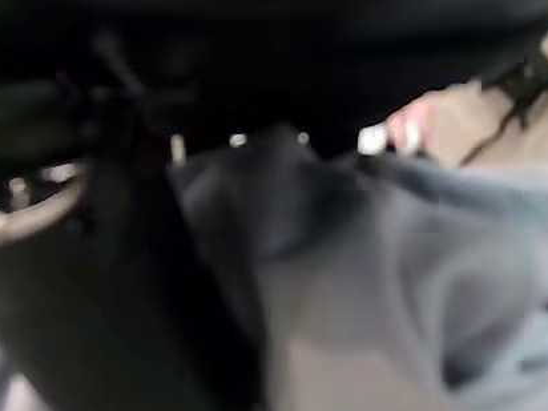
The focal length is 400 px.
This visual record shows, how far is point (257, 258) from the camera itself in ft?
0.24

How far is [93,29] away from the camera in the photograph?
4.7 cm

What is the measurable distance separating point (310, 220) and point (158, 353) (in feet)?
0.12

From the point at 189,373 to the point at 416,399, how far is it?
0.131ft

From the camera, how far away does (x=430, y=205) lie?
0.263ft

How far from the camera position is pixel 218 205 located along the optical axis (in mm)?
77

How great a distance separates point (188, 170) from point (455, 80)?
1.97 inches

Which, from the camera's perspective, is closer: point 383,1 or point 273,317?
point 383,1

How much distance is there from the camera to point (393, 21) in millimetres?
49

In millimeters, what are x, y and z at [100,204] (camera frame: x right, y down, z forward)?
(-23, 0, 53)

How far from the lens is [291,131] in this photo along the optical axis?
7.9 centimetres

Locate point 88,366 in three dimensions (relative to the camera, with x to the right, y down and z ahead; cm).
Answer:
(-2.8, 2.4, 5.9)

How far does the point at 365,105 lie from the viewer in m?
0.07

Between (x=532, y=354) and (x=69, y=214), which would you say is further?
(x=532, y=354)

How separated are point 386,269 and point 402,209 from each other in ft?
0.04

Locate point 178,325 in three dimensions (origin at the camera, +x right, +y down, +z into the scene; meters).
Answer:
(-0.015, 0.019, 0.062)

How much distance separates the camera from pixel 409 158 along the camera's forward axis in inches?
3.65

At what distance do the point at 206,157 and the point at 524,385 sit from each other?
2.95 inches

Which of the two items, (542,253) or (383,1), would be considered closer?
(383,1)

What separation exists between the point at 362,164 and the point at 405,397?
4.7 centimetres

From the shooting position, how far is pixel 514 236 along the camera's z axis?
7.7 cm
